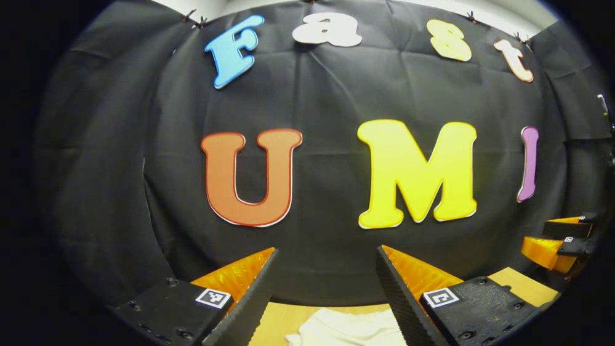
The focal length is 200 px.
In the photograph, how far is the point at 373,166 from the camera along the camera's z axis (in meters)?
0.402

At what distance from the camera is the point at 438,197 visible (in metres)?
0.375

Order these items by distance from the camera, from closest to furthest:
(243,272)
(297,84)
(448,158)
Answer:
(243,272) < (448,158) < (297,84)

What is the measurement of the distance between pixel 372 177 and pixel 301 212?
183 mm

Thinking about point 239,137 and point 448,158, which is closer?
point 448,158

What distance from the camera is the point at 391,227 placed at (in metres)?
0.398

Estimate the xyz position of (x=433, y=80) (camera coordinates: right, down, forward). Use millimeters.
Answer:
(315, -271, 379)

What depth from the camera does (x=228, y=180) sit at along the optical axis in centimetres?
48.2

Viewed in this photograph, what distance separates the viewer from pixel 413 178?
1.262 ft

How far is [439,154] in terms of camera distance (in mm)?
372

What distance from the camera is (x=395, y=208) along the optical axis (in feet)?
1.293

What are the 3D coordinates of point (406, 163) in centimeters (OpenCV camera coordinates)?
(21.3, -2.3, 38.8)

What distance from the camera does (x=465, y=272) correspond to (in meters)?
0.369

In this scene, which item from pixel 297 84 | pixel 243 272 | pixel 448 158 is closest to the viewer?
pixel 243 272

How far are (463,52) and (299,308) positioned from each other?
3.408 ft

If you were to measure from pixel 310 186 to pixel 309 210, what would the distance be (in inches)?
2.45

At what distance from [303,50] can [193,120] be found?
1.277 ft

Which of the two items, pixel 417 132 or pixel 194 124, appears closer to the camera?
pixel 417 132

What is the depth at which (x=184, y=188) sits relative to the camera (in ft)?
1.622

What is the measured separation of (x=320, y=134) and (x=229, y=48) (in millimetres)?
455

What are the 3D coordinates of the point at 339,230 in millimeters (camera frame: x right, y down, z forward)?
(69, 148, 423)

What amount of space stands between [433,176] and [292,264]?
41.6 cm

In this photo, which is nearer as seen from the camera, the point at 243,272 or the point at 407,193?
the point at 243,272
